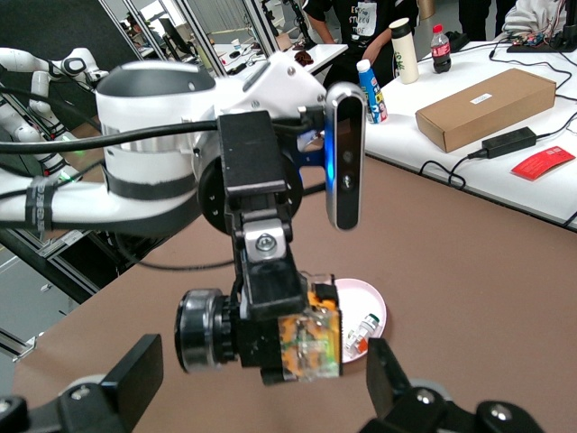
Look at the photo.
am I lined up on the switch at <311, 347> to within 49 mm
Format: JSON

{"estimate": true}

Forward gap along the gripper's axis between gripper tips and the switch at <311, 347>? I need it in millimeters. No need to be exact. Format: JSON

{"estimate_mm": 23}

